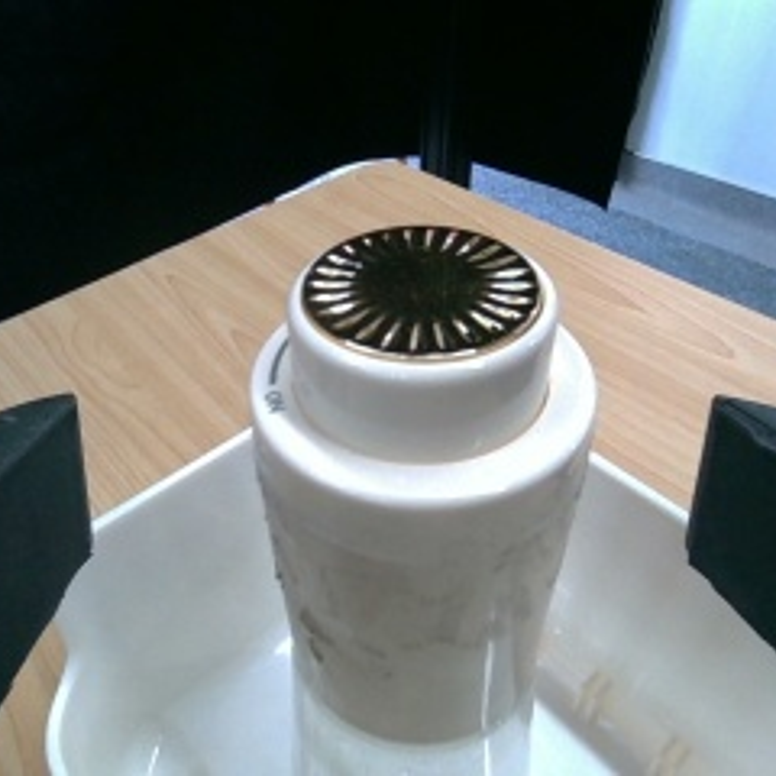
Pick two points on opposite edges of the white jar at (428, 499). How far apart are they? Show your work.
True size ~ 3.9 cm
Edge pixels: (263, 499), (577, 499)
Apparent size = 577 - 263 = 314 px
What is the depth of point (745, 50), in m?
1.39
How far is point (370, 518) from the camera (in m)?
0.08
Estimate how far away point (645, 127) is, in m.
1.63
